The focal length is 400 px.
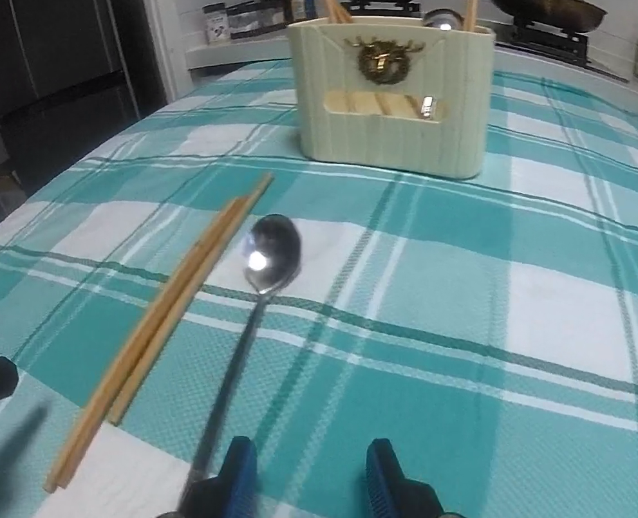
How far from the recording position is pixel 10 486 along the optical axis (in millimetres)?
120

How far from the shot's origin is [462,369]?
164 millimetres

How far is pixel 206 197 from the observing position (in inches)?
12.12

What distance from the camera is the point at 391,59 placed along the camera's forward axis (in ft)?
0.856

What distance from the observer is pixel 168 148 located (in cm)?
41.9

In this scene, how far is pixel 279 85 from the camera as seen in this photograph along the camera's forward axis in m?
0.599

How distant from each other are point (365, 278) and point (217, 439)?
0.115 metres

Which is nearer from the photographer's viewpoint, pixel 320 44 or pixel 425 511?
pixel 425 511

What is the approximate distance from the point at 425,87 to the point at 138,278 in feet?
0.786

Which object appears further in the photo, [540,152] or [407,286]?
[540,152]

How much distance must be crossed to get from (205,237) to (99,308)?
0.272ft

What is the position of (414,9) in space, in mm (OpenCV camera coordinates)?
(247, -678, 881)

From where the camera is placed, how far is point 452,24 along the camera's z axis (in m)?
0.318

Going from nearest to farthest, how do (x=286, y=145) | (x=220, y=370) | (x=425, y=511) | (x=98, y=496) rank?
1. (x=425, y=511)
2. (x=98, y=496)
3. (x=220, y=370)
4. (x=286, y=145)

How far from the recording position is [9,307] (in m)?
0.230

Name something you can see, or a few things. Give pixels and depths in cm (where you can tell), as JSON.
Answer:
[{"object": "metal spoon", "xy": [275, 255], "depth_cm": 21.0}, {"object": "pan", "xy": [542, 4]}, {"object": "cream utensil holder", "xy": [391, 91], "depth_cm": 27.9}]

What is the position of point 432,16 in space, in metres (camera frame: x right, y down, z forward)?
(0.110, -0.247, 0.329)
